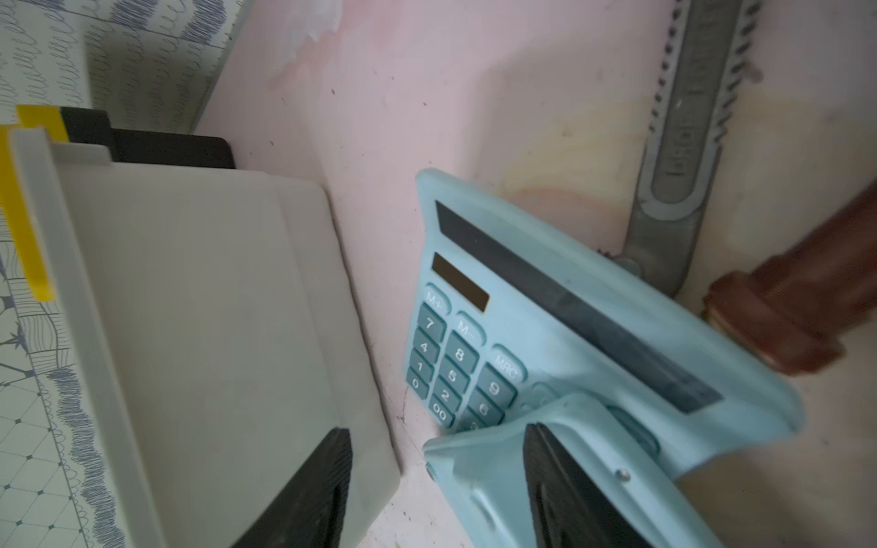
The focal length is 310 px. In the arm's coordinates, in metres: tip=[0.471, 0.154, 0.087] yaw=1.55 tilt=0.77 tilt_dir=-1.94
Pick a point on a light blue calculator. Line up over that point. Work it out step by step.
Light blue calculator: pixel (555, 358)
Going straight down, the gripper lands at: (510, 379)
Gap right in the picture ~ 0.019 m
Gap up in the picture ~ 0.016 m
Picture right, in the arm's axes = (cos(yaw), sin(yaw)) = (cos(1.55), sin(1.55)) = (0.021, 1.000)
Picture up, in the arm's axes = (-sin(yaw), cos(yaw)) = (-1.000, 0.021)
Move = gap right * picture right + gap up * picture up = 0.019 * (0.021, 1.000) + 0.016 * (-1.000, 0.021) = (-0.016, 0.019) m
Target = tip + move = (0.471, 0.154) + (-0.016, 0.019) = (0.455, 0.173) m
Distance to move = sqrt((-0.016)**2 + 0.019**2) = 0.025 m
Already lined up (within 0.02 m)? 0.025 >= 0.02, so no
